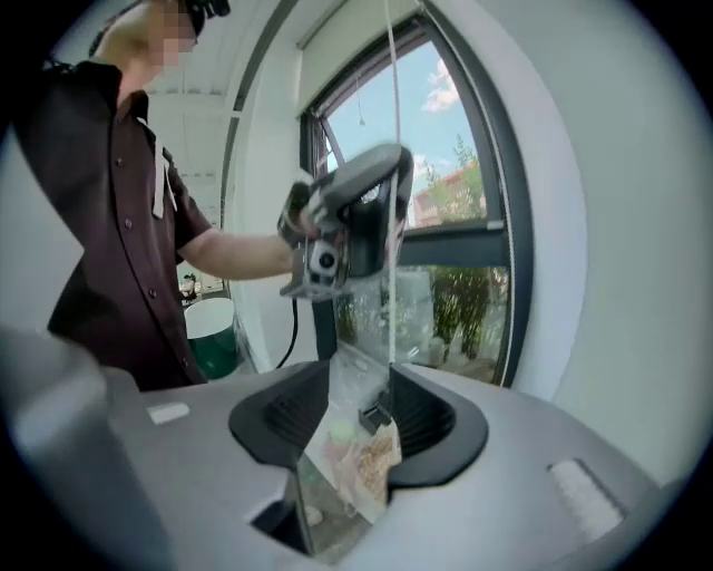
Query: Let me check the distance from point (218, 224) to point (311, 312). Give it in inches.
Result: ~218 in.
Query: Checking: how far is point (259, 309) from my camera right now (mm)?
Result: ~591 mm.
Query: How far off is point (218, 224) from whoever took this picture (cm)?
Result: ~401 cm.
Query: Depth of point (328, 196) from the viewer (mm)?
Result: ~142 mm.
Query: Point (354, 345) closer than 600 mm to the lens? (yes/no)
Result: No.
